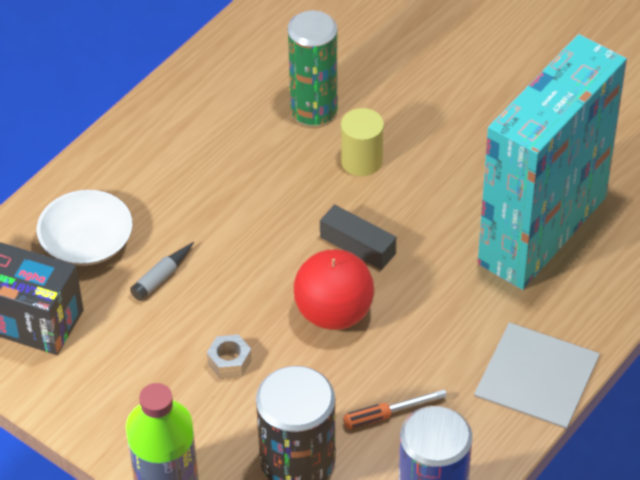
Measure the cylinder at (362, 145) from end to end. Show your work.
Real span ≈ 7.3 cm
Opposite edges: (362, 108), (362, 175)
Apparent span = 175 - 108 = 67 px
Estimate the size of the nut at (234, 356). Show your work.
Real span ≈ 4.3 cm
Opposite edges: (207, 358), (250, 355)
Apparent span = sqrt((250 - 207)^2 + (358 - 355)^2) = 43 px
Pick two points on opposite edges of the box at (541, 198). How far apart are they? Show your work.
Real span ≈ 25.1 cm
Opposite edges: (529, 282), (564, 48)
Apparent span = sqrt((564 - 529)^2 + (282 - 48)^2) = 237 px
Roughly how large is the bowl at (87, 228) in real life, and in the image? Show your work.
Real span ≈ 9.8 cm
Opposite edges: (37, 228), (130, 228)
Apparent span = 130 - 37 = 93 px
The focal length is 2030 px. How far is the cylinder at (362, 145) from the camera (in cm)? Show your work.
Depth = focal length * real span / apparent span = 2030 * 7.3 / 67 = 221.2 cm
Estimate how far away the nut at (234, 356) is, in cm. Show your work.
Depth = focal length * real span / apparent span = 2030 * 4.3 / 43 = 203.0 cm
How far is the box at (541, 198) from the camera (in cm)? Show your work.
Depth = focal length * real span / apparent span = 2030 * 25.1 / 237 = 215.0 cm
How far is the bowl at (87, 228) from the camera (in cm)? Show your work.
Depth = focal length * real span / apparent span = 2030 * 9.8 / 93 = 213.9 cm
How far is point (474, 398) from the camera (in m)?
2.021
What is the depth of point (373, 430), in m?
1.998
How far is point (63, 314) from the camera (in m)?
2.042
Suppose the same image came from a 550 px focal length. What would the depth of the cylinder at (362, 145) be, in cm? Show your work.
Depth = focal length * real span / apparent span = 550 * 7.3 / 67 = 59.9 cm
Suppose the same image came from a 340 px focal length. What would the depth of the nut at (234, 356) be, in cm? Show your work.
Depth = focal length * real span / apparent span = 340 * 4.3 / 43 = 34.0 cm
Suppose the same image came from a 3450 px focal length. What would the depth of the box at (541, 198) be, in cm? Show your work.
Depth = focal length * real span / apparent span = 3450 * 25.1 / 237 = 365.4 cm
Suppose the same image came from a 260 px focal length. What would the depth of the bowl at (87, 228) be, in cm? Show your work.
Depth = focal length * real span / apparent span = 260 * 9.8 / 93 = 27.4 cm
